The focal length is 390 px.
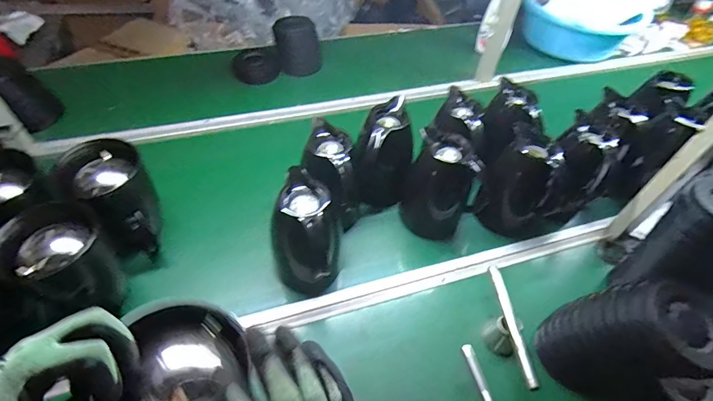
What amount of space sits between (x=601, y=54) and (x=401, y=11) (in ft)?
3.19

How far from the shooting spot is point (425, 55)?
1295 millimetres

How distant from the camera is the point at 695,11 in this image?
1.56 m

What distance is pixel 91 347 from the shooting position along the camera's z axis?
1.021 feet

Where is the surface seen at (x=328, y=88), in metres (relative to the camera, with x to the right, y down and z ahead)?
(-0.088, -0.347, 1.205)

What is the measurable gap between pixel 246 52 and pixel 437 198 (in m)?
0.74

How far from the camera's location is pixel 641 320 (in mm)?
498

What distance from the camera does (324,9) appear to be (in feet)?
4.85

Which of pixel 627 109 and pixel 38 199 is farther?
pixel 627 109

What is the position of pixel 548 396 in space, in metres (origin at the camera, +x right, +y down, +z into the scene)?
(0.305, 0.311, 0.615)

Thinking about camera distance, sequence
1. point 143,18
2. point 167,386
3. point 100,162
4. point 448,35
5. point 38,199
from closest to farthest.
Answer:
1. point 167,386
2. point 38,199
3. point 100,162
4. point 448,35
5. point 143,18

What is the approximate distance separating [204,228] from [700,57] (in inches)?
64.62

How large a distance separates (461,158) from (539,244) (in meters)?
0.26

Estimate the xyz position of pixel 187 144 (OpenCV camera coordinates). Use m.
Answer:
(-0.408, -0.136, 0.934)

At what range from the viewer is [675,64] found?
131.4 centimetres

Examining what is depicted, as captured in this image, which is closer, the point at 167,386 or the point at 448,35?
the point at 167,386

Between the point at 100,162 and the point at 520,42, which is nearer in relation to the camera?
the point at 100,162

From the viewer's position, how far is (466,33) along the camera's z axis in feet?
4.31

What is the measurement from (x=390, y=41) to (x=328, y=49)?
0.26 metres

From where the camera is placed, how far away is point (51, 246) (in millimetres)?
552

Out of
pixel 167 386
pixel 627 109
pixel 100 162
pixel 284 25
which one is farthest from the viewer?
pixel 284 25

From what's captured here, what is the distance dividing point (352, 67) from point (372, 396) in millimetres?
946

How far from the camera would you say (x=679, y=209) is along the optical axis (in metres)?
0.58
